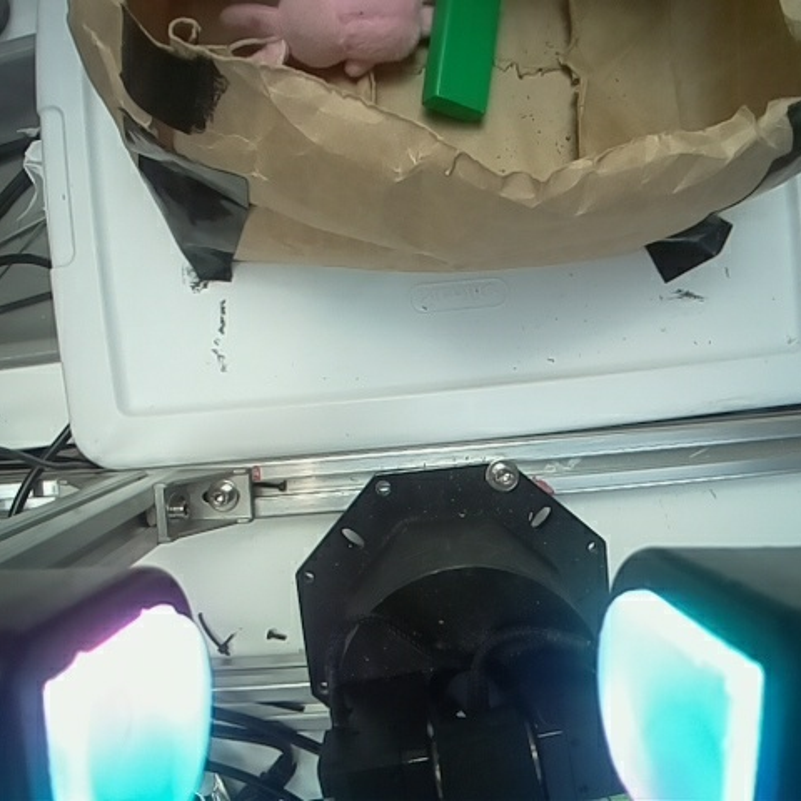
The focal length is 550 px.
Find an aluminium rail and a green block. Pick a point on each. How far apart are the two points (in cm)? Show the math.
Aluminium rail: at (711, 448), depth ≈ 26.1 cm
Green block: at (464, 57), depth ≈ 24.4 cm
Gap across the image ≈ 21.7 cm
Depth gap = 26.1 − 24.4 = 1.7 cm
Total distance = √(gap across the image² + depth gap²) = √(21.7² + 1.7²) = 21.8 cm
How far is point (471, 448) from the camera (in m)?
0.269
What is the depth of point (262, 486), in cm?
28.3
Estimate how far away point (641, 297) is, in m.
0.258
